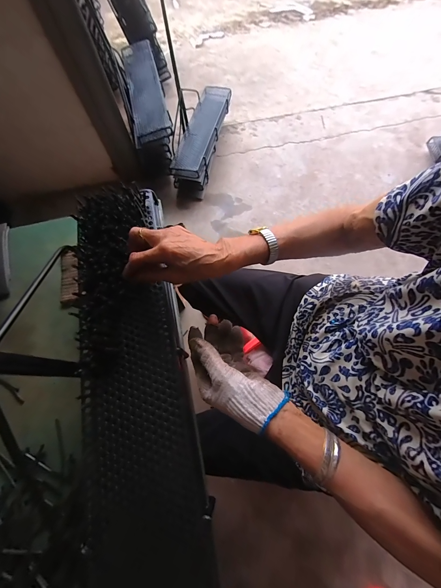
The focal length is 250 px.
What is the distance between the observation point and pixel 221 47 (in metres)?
2.006

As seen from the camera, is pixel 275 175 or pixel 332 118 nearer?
pixel 275 175

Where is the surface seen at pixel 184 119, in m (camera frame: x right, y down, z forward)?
(-0.180, -0.879, 1.273)

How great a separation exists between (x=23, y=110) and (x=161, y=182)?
1.977 ft

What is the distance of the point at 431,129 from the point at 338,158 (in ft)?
1.833

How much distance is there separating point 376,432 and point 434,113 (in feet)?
6.233

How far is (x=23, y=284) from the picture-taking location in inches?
20.58

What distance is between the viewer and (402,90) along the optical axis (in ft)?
4.937

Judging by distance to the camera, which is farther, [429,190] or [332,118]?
[332,118]

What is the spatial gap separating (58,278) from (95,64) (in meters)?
0.878

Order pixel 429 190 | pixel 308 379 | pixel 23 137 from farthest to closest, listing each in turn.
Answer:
pixel 23 137 > pixel 308 379 > pixel 429 190

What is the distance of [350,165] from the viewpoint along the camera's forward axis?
1342mm

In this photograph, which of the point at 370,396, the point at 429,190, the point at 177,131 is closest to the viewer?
the point at 429,190

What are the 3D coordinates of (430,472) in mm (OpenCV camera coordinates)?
(190, 161, 229)

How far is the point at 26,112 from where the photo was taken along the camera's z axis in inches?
40.83

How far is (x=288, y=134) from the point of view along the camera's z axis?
1458 millimetres

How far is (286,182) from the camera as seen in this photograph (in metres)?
1.340

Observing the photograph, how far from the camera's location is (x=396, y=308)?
0.296 meters

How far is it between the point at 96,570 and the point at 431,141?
6.421ft

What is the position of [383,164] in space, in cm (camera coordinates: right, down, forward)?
(85.8, -68.2, 132.8)

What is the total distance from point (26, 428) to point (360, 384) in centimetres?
52.1

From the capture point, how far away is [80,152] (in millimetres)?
1240
